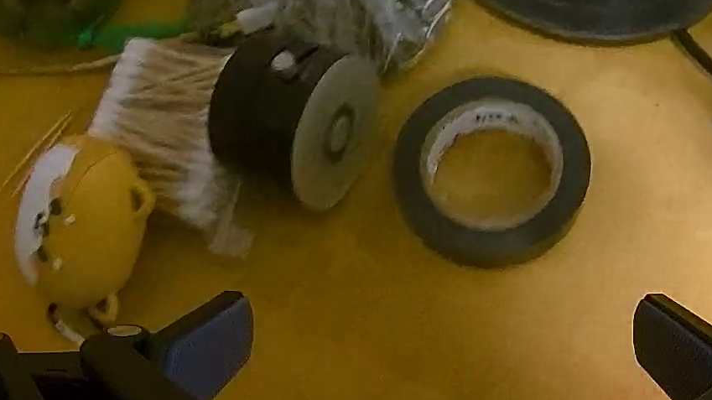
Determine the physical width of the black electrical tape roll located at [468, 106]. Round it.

Approximately 7cm

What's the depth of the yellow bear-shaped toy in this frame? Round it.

Approximately 20cm

